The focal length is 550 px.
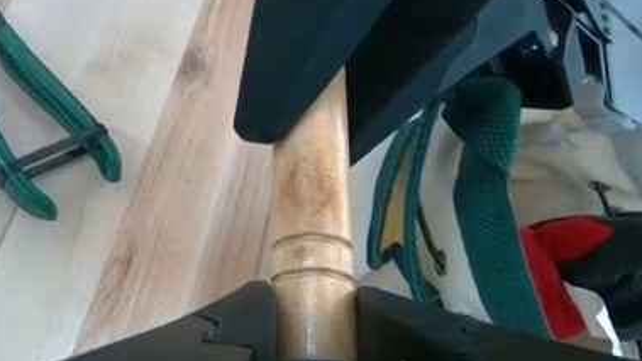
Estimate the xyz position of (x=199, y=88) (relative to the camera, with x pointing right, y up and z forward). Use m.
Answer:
(-0.069, 0.051, 0.308)

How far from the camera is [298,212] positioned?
106 mm

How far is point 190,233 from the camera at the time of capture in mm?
273

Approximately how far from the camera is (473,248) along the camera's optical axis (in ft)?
0.68

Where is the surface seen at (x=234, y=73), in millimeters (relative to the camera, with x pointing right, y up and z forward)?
(-52, 63, 329)

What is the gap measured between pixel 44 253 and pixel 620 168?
0.884 feet

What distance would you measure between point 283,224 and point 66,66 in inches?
8.18

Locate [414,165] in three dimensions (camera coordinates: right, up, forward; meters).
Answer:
(0.036, 0.006, 0.222)

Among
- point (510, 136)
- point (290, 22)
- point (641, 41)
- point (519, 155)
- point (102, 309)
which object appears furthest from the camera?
point (641, 41)

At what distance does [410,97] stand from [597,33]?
573 millimetres

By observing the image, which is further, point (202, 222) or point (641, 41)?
point (641, 41)

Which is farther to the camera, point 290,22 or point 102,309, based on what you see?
point 102,309

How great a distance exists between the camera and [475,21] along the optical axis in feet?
0.45

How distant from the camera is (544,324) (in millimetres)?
196

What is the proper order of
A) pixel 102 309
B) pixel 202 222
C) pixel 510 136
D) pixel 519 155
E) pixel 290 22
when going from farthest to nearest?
pixel 519 155, pixel 202 222, pixel 102 309, pixel 510 136, pixel 290 22

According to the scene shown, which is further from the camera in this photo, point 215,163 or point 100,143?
point 215,163

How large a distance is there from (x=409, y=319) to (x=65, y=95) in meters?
0.22

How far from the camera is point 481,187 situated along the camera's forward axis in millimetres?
208

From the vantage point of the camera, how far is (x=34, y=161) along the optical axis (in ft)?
0.72

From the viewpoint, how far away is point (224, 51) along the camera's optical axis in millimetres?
330

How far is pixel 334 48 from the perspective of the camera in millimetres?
113

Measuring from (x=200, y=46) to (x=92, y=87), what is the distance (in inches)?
2.94

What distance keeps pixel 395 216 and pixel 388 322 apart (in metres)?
0.14
